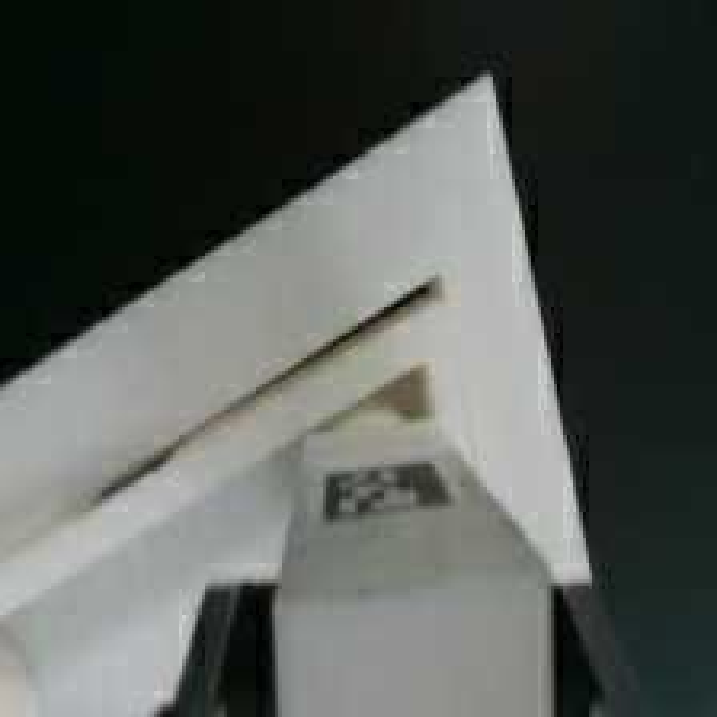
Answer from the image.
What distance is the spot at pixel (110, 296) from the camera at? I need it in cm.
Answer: It's 14.1 centimetres away.
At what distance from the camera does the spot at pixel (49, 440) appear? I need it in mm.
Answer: The spot at pixel (49, 440) sits about 117 millimetres away.
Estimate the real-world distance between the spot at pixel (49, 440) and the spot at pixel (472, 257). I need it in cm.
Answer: I'd say 10.0 centimetres.
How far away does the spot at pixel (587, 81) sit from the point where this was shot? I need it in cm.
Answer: Somewhere near 14.1 centimetres.
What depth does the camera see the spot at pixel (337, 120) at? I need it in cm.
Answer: Estimated at 13.9 centimetres.
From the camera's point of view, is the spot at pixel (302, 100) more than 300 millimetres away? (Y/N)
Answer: N
